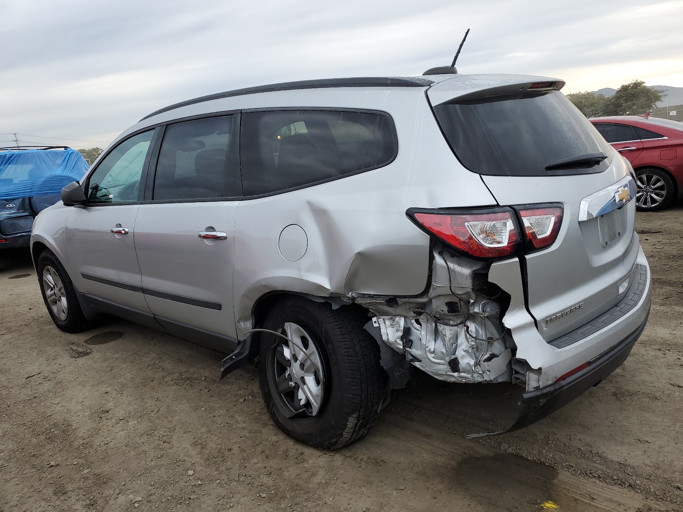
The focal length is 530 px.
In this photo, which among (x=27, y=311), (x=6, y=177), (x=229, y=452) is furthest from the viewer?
(x=6, y=177)

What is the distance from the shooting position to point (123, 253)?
3.79 meters

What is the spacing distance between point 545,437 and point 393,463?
0.82 metres

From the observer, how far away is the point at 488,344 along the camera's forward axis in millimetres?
2182

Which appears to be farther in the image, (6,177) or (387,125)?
(6,177)

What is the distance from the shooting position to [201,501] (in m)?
2.52

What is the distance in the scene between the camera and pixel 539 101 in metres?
2.61

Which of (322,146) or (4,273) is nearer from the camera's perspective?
(322,146)

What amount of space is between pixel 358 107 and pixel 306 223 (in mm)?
606

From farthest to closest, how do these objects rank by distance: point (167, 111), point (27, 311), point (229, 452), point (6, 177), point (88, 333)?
1. point (6, 177)
2. point (27, 311)
3. point (88, 333)
4. point (167, 111)
5. point (229, 452)

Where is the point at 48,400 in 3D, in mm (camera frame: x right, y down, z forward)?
(-2014, 992, 3666)

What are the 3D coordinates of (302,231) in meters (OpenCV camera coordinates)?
(-0.19, -0.12, 2.56)

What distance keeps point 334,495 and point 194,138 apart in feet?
7.34

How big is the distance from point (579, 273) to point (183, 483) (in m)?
2.12

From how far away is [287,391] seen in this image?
9.75 ft

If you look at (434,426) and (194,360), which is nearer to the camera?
(434,426)

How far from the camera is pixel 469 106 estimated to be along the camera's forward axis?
2.34 metres

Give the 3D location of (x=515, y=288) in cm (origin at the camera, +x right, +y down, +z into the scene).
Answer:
(68, 13, 209)

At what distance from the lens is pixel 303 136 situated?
2.73 metres

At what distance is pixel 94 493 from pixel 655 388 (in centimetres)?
314

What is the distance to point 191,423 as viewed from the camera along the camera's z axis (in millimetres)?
3219

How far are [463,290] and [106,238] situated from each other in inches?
113

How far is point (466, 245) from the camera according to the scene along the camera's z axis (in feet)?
6.81
